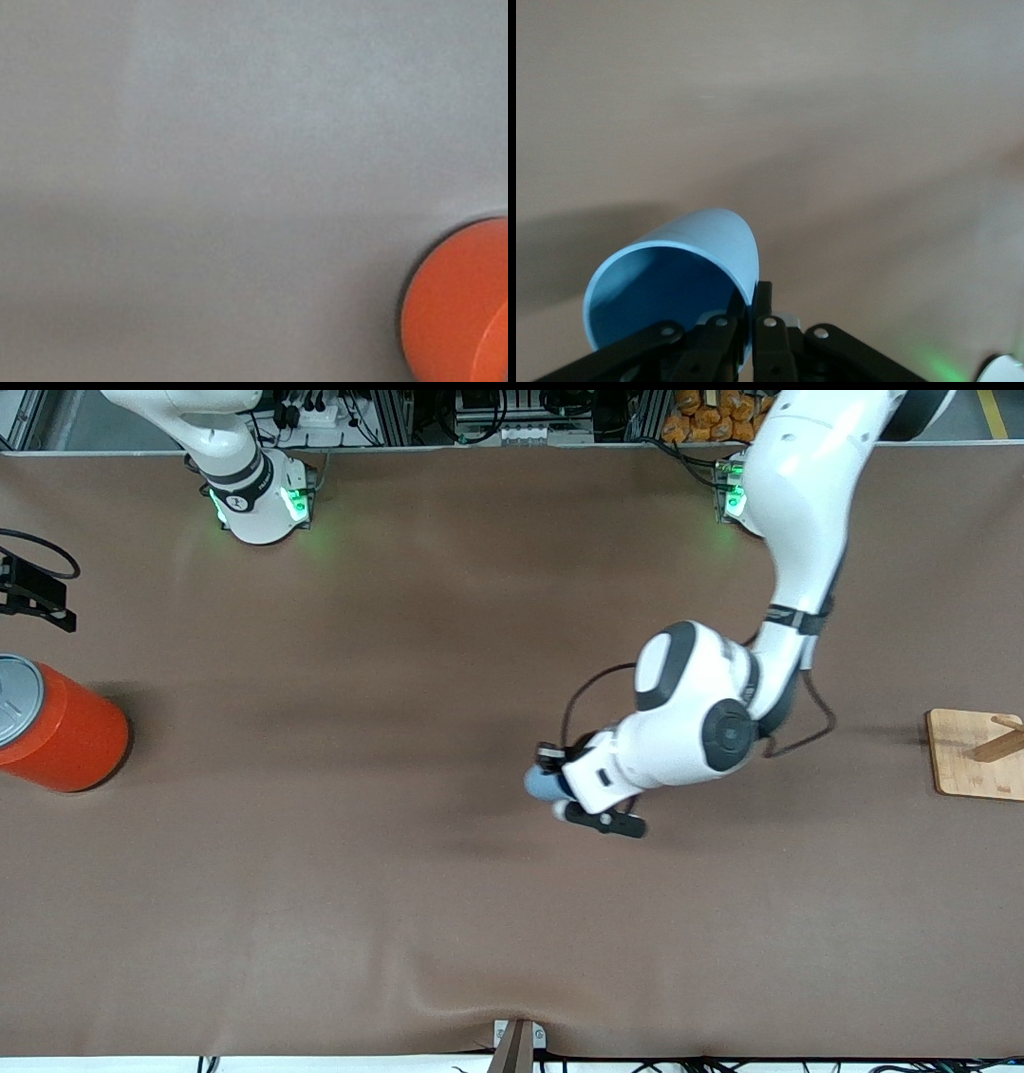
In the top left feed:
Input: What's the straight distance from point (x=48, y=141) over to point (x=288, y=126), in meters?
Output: 0.209 meters
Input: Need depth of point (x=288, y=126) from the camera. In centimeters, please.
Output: 61.7 centimeters
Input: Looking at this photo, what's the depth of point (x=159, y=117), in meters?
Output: 0.607 meters
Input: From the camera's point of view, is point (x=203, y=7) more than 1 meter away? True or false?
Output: false
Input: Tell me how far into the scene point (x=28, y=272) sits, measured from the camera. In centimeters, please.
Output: 61.0 centimeters
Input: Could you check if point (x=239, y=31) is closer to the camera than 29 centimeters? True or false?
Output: false
